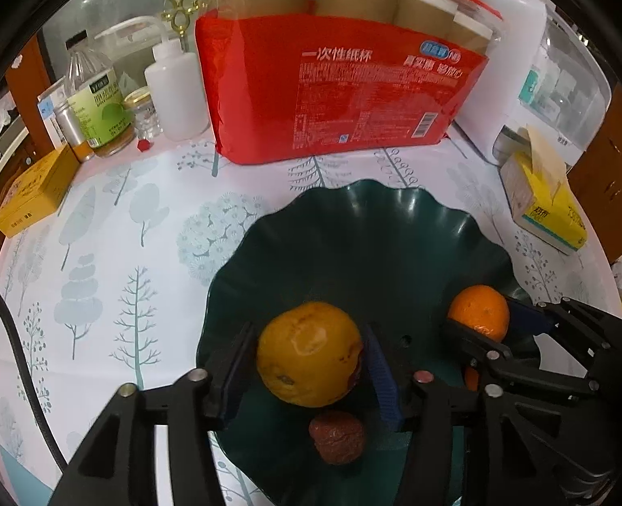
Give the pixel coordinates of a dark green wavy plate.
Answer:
(369,242)

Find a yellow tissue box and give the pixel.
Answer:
(547, 210)

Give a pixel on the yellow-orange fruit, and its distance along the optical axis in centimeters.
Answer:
(309,353), 8.1 centimeters

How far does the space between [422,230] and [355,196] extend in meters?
0.061

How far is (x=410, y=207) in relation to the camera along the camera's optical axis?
18.8 centimetres

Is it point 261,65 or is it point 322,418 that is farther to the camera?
point 261,65

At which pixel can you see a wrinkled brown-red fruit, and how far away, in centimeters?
[337, 441], 9.4 centimeters

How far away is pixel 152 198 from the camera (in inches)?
8.01

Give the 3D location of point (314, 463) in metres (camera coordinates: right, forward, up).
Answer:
(0.002, 0.102, -0.117)

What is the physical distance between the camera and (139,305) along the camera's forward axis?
5.95 inches

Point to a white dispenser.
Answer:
(552, 80)

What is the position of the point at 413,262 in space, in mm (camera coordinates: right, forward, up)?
(77, 176, -7)

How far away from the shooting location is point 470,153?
283mm

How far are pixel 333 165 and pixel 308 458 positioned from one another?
0.791ft

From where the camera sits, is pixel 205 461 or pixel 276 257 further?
pixel 276 257

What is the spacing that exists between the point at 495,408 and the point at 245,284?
0.452ft

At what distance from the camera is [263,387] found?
0.122 metres

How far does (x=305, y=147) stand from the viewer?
0.223 meters

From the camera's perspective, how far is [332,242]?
176 mm

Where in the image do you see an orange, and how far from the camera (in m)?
(479,315), 0.126 m

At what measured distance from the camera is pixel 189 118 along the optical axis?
0.236 meters

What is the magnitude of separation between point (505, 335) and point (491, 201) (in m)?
0.181

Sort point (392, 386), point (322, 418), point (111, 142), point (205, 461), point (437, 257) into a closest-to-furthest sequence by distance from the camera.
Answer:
1. point (205, 461)
2. point (392, 386)
3. point (322, 418)
4. point (437, 257)
5. point (111, 142)
